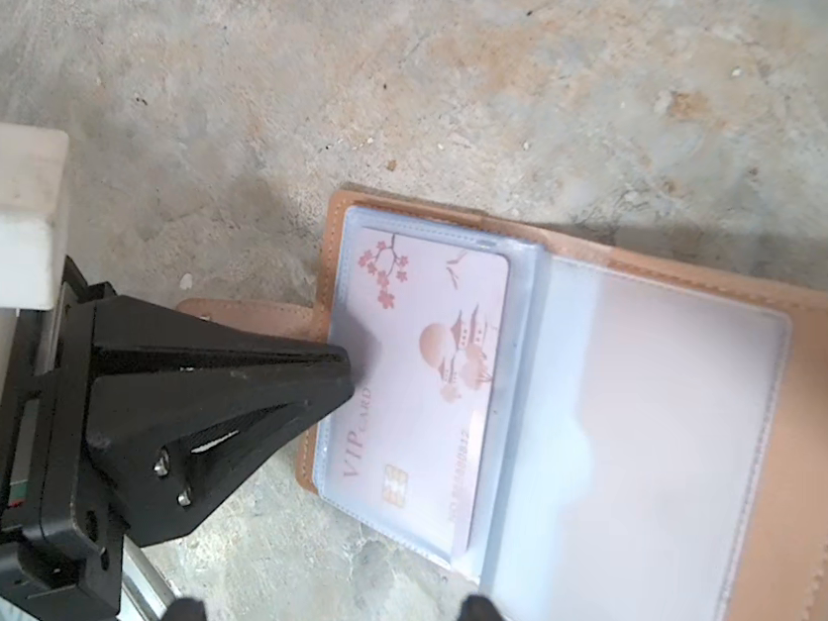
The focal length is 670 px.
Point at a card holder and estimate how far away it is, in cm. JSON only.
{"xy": [730, 484], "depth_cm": 15.7}
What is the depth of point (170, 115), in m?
0.30
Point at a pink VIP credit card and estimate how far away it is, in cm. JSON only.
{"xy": [420, 294], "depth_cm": 20.8}
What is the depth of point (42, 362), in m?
0.20
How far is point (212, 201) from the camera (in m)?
0.28
